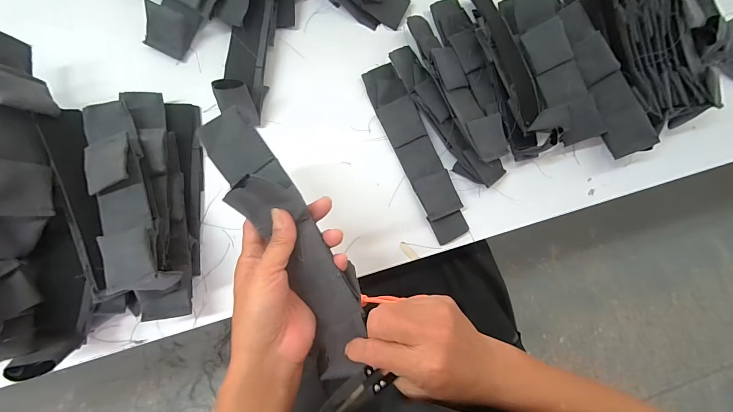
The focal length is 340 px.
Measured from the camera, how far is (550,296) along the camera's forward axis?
1221mm

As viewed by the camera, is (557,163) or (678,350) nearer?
(557,163)

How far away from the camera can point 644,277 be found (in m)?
1.229

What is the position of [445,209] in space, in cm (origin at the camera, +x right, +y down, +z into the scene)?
(9.5, 0.5, 41.1)

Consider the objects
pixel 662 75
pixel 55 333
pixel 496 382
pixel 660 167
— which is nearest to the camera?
pixel 496 382

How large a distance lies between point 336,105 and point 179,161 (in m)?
0.194

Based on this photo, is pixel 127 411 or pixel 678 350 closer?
pixel 127 411

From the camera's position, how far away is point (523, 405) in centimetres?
24.5

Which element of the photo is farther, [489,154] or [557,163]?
[557,163]

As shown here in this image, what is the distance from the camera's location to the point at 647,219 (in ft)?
3.950

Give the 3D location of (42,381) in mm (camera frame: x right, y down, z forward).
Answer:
(-1050, 569, 1107)

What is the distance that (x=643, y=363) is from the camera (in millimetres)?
1236

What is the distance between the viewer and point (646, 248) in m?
1.218

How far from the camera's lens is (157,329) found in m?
0.383

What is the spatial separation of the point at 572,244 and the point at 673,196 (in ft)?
1.180

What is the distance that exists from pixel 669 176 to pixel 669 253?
1.008 metres

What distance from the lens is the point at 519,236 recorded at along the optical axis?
122.9cm

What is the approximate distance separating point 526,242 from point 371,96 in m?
1.027

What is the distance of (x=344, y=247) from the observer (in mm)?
404

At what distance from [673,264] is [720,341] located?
32.9cm

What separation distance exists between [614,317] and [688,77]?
113.5 centimetres

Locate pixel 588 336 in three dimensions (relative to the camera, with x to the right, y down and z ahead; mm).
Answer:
(800, 469, 1228)

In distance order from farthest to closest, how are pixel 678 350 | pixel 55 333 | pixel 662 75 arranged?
pixel 678 350
pixel 662 75
pixel 55 333
